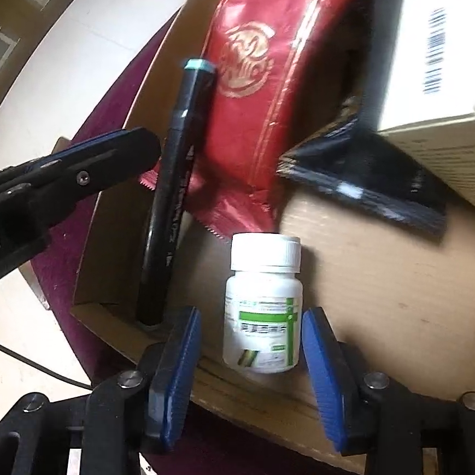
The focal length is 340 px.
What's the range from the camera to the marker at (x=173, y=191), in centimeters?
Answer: Around 15.8 centimeters
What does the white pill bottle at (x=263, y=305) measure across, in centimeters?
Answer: Around 3.2 centimeters
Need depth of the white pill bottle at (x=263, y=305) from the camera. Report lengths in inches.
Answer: Around 5.0 inches
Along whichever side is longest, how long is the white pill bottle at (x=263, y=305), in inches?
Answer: Around 2.2 inches
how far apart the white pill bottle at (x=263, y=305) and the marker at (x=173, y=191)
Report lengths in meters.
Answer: Around 0.071 meters
